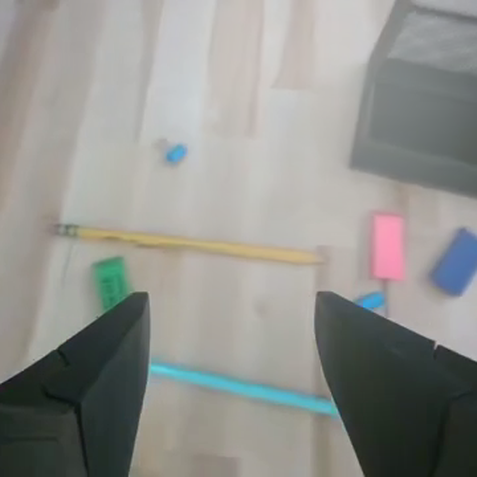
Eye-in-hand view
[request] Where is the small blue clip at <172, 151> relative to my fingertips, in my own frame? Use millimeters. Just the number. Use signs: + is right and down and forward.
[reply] (-32, -3, +219)
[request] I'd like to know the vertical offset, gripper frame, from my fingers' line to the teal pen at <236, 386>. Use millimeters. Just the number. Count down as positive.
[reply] +120
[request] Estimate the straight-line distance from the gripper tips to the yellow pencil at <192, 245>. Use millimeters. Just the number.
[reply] 181
